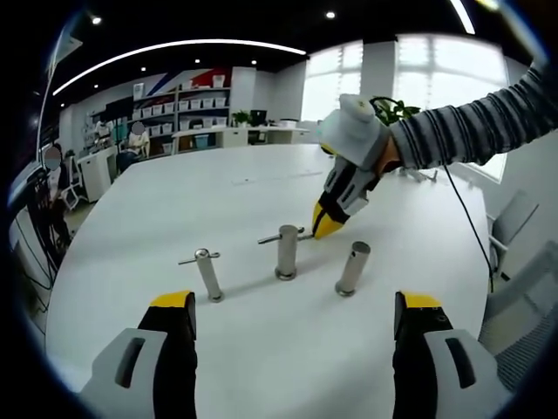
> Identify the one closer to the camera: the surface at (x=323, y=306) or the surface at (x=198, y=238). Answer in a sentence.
Between the surface at (x=323, y=306) and the surface at (x=198, y=238), the lens is nearest to the surface at (x=323, y=306).
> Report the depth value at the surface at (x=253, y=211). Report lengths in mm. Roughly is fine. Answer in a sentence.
Along the camera's viewing axis, the surface at (x=253, y=211) is 346 mm out.
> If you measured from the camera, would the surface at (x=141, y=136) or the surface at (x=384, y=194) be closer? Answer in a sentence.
The surface at (x=141, y=136) and the surface at (x=384, y=194) differ in depth, and the closer of them is the surface at (x=384, y=194).
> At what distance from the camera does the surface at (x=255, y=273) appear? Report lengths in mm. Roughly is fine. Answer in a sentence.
Seen from the camera, the surface at (x=255, y=273) lies at a depth of 214 mm.
